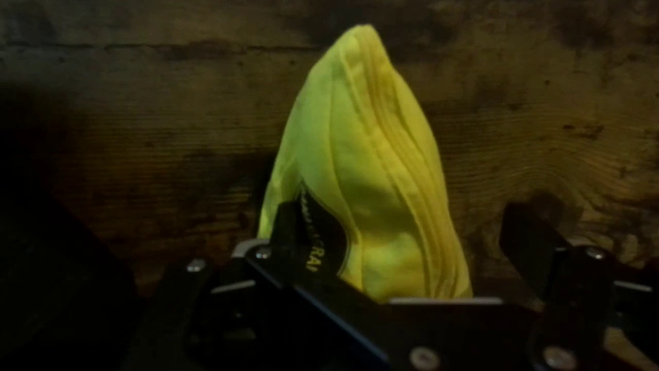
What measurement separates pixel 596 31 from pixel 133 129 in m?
0.22

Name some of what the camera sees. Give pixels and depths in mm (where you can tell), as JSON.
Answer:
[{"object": "wooden tabletop", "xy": [154, 113], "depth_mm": 164}, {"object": "yellow fabric pouch", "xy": [371, 165]}]

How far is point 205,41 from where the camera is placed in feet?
0.53

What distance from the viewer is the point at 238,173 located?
176 mm

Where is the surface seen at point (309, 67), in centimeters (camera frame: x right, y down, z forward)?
(-1.0, -5.3, 16.9)

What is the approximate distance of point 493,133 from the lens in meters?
0.19

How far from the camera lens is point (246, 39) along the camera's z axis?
0.16 m

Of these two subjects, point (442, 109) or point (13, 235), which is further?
point (442, 109)

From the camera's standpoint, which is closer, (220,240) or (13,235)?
(13,235)

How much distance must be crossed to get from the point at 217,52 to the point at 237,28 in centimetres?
1.3

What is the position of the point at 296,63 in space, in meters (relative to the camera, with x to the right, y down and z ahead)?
(-0.015, -0.055, 0.167)

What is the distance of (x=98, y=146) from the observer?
16.5cm

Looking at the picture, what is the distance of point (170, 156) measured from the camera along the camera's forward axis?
17.0 centimetres

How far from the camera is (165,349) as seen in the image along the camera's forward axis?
0.08 meters

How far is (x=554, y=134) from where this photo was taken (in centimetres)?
19.2

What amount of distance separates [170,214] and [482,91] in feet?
0.52

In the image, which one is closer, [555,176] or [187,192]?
[187,192]

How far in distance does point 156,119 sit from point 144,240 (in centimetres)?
5.7
